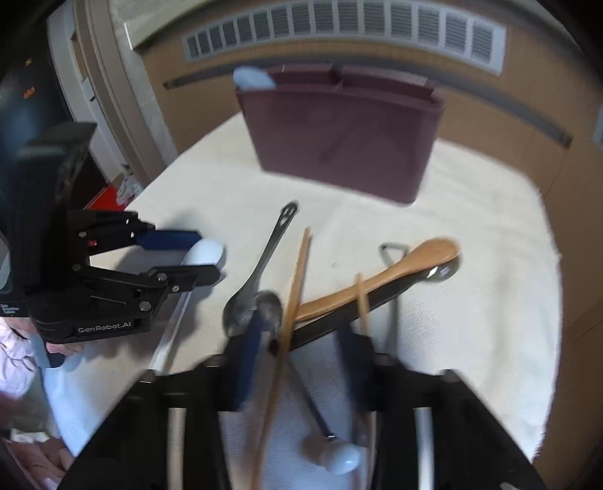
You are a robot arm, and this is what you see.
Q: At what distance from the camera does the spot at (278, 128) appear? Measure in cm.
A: Roughly 18.9 cm
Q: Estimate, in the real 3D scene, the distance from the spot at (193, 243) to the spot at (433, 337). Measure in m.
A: Roughly 0.203 m
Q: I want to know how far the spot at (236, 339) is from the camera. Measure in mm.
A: Roughly 100 mm
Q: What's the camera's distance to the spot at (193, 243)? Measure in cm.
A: Roughly 18.9 cm
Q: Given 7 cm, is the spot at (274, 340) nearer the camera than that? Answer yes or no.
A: No
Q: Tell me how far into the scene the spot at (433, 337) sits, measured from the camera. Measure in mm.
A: Roughly 130 mm
